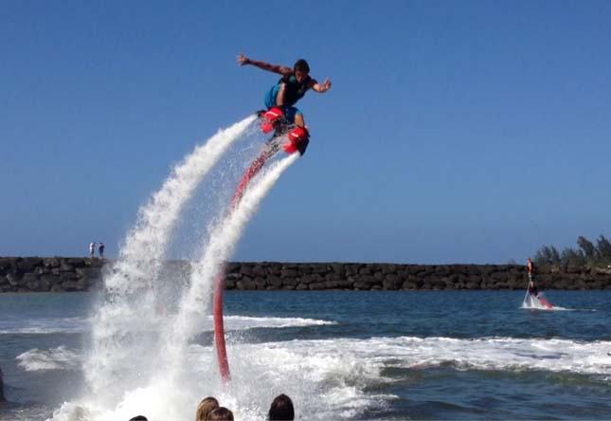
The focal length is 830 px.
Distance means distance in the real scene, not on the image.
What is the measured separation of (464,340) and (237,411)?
13.2m

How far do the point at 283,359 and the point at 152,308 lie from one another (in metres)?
7.03

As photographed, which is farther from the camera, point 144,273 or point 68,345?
point 68,345

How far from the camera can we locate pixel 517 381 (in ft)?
49.9

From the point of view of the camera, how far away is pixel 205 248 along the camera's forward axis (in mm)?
10492

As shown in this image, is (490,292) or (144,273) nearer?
(144,273)

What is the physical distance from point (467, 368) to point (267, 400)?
5723 millimetres

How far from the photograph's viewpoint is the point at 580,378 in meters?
15.4

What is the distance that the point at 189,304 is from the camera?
10.7m

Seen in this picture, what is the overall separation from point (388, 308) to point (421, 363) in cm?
2171

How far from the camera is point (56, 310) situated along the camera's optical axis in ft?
118

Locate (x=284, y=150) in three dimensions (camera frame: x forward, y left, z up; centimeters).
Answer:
(963, 24, 70)

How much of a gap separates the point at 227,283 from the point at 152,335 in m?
40.1

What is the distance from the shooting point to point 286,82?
9531 millimetres

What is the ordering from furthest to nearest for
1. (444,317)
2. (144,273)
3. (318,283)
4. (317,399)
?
(318,283), (444,317), (317,399), (144,273)

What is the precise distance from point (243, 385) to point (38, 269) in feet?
124

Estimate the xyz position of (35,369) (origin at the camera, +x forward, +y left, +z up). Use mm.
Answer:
(16688, 5424, -3188)

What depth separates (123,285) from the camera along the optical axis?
11.3 meters

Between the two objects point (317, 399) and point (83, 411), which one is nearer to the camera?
point (83, 411)

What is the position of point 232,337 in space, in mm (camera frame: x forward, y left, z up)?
(24578, 2158, -3742)

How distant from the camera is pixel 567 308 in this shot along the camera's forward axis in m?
40.1

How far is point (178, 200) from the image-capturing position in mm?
10875

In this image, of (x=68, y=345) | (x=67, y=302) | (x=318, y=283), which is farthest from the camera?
(x=318, y=283)
